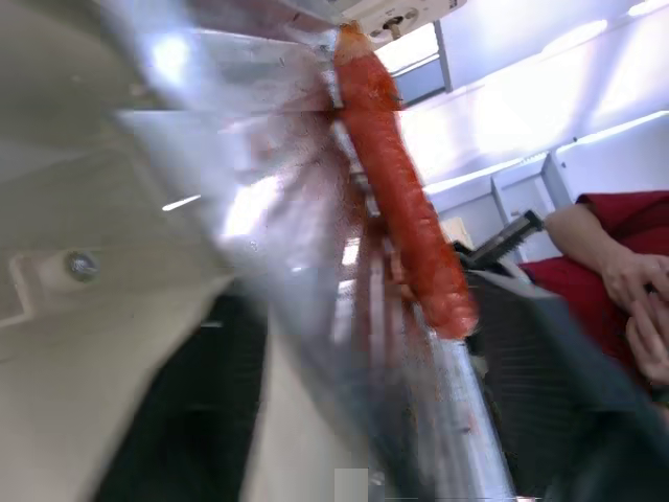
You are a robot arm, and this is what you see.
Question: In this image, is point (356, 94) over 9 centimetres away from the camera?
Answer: Yes

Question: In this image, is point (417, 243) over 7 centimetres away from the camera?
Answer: Yes

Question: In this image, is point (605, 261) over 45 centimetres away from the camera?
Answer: Yes

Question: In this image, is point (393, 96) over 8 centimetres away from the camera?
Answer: Yes

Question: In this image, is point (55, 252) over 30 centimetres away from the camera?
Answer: No

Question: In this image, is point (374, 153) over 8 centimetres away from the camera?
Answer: Yes

